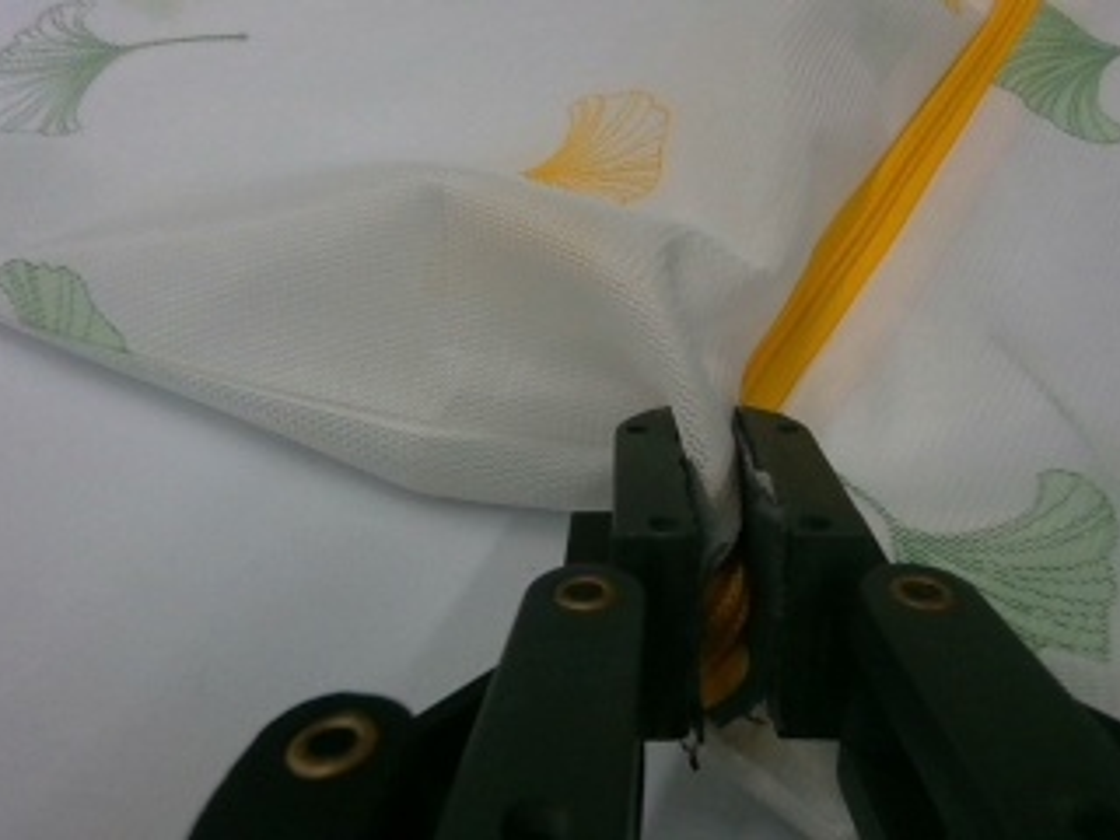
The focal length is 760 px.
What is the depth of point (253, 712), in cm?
10.7
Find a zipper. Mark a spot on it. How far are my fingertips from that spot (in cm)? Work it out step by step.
Where the fingertips would meet: at (709, 471), depth ≈ 11.4 cm
Zipper: at (883, 211), depth ≈ 15.1 cm
Forward = object depth - fingertip depth = 15.1 - 11.4 = 3.7 cm
Right of the fingertips ≈ 3.8 cm
Down from the fingertips ≈ -4.9 cm
Straight-line distance = √(forward² + right² + down²) = √(3.7² + 3.8² + (-4.9)²) = 7.2 cm
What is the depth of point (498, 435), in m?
0.11
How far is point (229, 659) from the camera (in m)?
0.11
